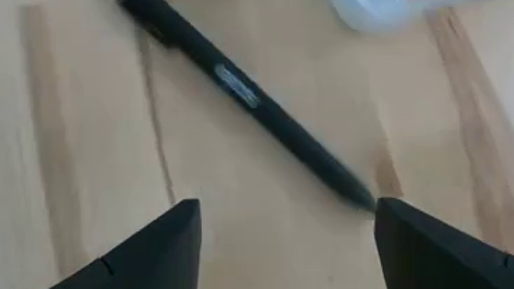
How far is the black pen near (x=156, y=16) in front of your fingers, counting only the direction they point, in cm? Number only.
Answer: 9.0
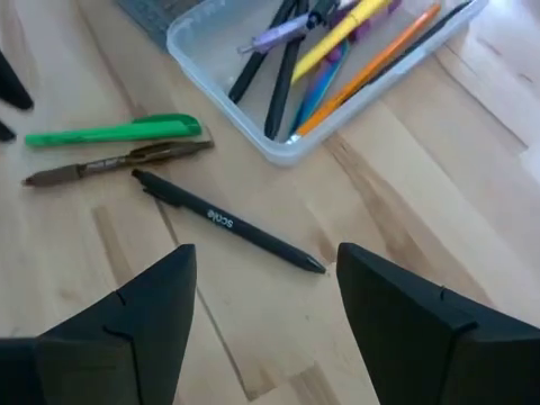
How far is the brown pen near (x=160, y=152) in front of your fingers, counting only the direction they point, in cm? Number only.
Answer: 16.3
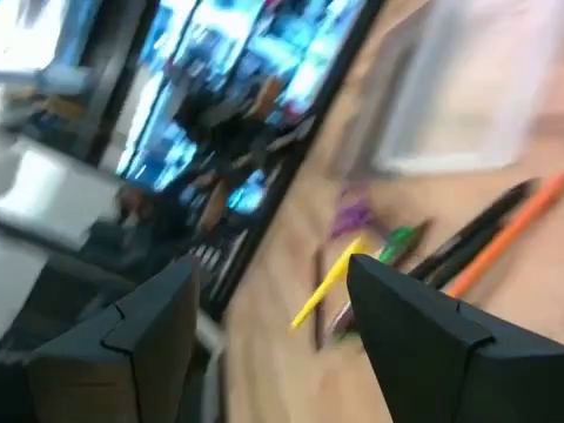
How far is the dark pen near (x=508, y=201) in front of your fingers, counting only the direction they point, in cm? Number only.
Answer: 14.6
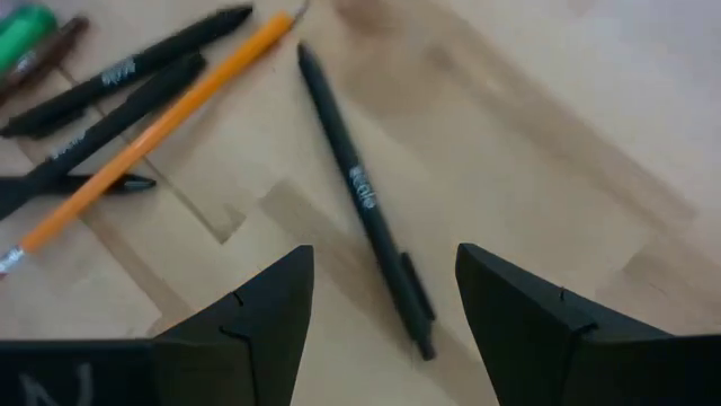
How far is the orange pencil near (x=278, y=26) in front of your fingers, counting only the direction they point, in cm? Number only.
Answer: 9.0
